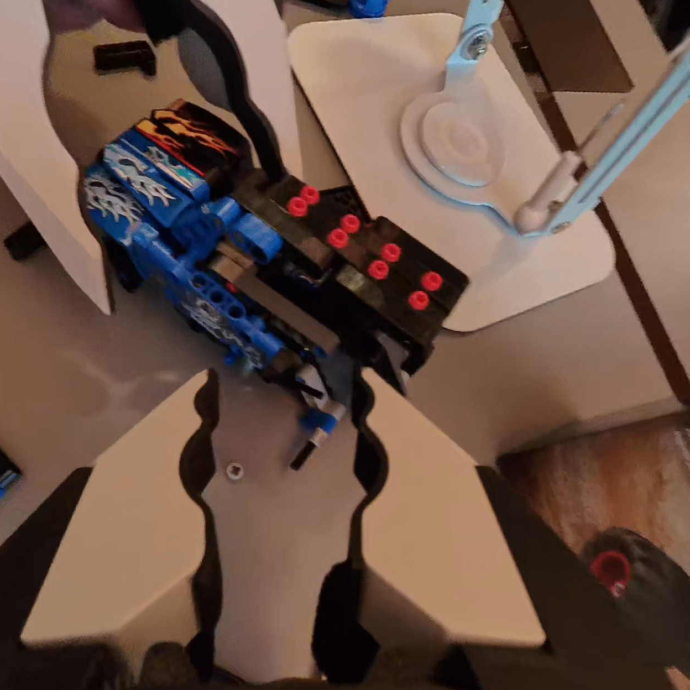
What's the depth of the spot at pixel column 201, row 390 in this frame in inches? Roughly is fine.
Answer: 4 inches.
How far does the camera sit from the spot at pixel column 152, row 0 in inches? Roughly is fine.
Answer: 6 inches.
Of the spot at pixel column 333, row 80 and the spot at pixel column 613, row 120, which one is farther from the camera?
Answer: The spot at pixel column 613, row 120.
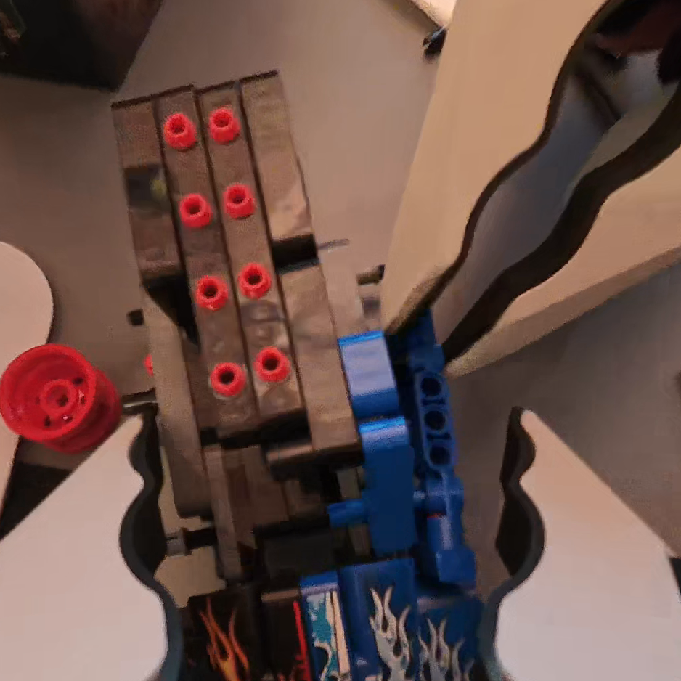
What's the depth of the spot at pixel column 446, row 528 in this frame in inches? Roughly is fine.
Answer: 5 inches.
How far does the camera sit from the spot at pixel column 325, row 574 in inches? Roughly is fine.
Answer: 4 inches.
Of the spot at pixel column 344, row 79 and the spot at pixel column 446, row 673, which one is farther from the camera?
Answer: The spot at pixel column 344, row 79.
